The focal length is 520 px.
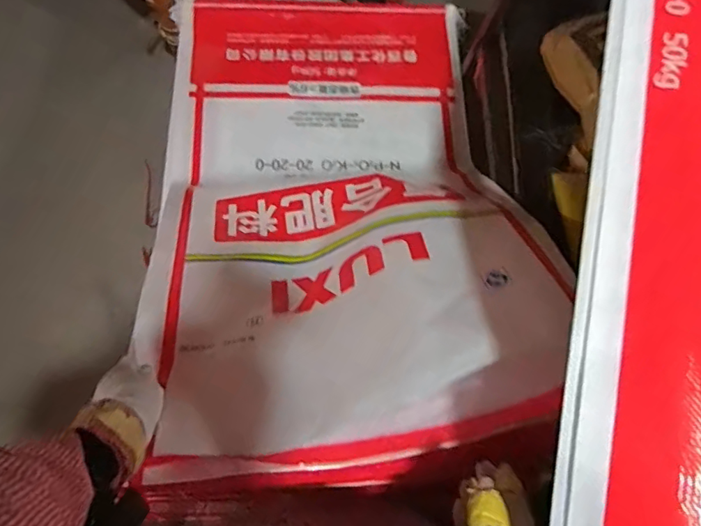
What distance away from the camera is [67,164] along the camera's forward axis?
1.33 m

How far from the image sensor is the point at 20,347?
3.599ft

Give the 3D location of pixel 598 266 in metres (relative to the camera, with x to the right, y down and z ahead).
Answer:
(0.174, 0.002, 0.372)

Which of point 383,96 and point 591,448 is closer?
point 591,448

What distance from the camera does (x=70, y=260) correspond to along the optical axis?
1135 mm

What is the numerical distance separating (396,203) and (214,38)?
562mm

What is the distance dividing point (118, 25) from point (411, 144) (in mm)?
847

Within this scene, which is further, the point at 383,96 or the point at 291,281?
the point at 383,96

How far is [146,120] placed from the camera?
134.7 centimetres

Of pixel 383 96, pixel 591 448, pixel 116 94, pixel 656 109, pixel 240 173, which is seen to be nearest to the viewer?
pixel 591 448

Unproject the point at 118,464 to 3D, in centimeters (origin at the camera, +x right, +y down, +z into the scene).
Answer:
(-20.7, 17.9, 46.2)

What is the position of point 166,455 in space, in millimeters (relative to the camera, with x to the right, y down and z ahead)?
(-189, 197, 534)

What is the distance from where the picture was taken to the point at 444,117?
1034mm

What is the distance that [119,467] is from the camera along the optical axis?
1.517 ft

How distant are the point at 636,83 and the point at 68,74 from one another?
1324mm

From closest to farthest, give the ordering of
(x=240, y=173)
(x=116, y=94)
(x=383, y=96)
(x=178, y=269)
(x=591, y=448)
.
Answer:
(x=591, y=448)
(x=178, y=269)
(x=240, y=173)
(x=383, y=96)
(x=116, y=94)

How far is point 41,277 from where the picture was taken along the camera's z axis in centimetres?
112.1

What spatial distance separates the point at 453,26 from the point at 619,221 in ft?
2.98

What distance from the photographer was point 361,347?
0.60 metres

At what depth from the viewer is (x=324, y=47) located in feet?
3.55

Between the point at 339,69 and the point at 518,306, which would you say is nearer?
the point at 518,306

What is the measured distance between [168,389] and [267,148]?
21.08 inches

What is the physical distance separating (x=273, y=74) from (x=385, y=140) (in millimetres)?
267
